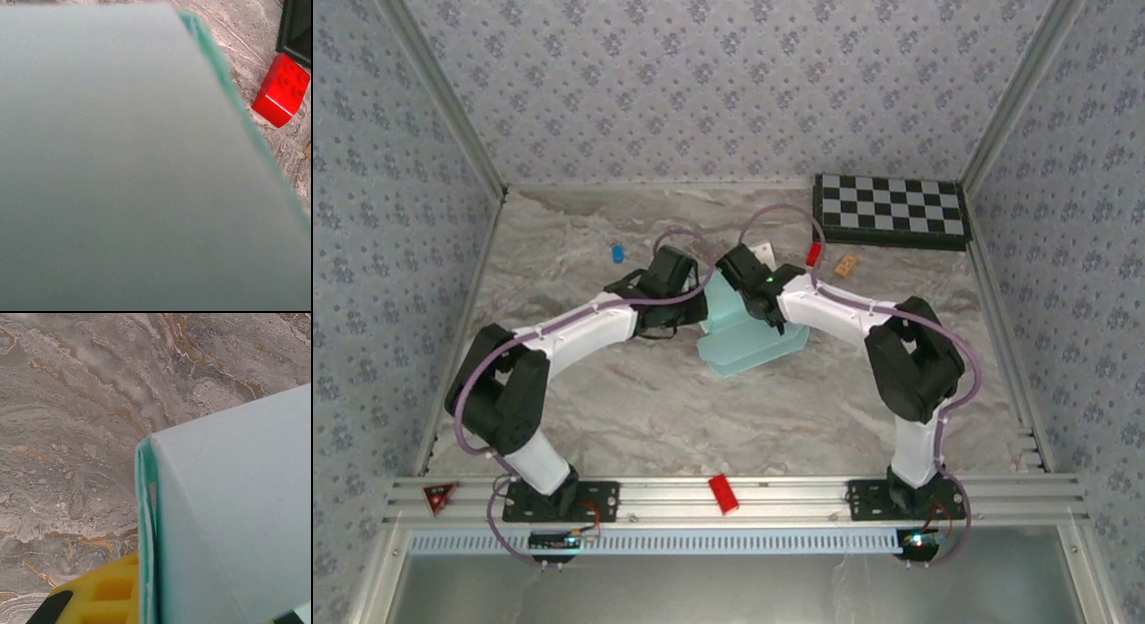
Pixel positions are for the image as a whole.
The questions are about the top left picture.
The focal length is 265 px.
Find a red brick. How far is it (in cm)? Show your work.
Pixel: (281, 90)
Edge pixels: (268, 122), (295, 63)
Size in the image = √((295 − 268)² + (122 − 63)²) = 65 px
Actual size ≈ 5.5 cm
Depth = focal length × actual size ÷ size in the image = 265 × 5.5 ÷ 65 = 22.4 cm
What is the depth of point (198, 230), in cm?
18.8
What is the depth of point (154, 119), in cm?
19.2
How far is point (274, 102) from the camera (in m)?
0.215
